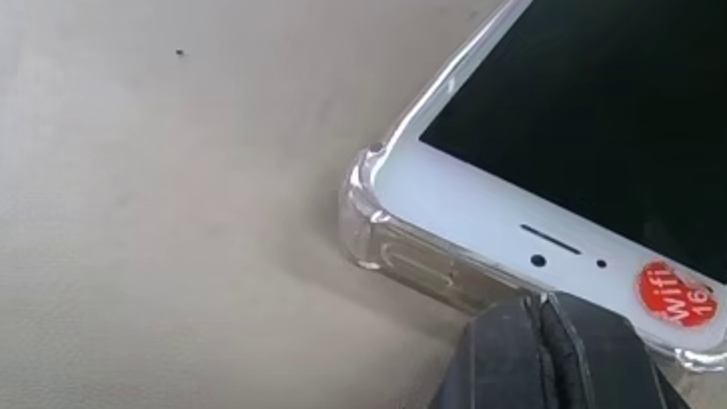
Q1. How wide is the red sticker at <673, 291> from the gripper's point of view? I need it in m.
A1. 0.011 meters, roughly.

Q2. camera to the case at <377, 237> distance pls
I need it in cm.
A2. About 10.6 centimeters.

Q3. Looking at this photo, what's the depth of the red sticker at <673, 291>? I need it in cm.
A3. It's 10.8 centimeters away.

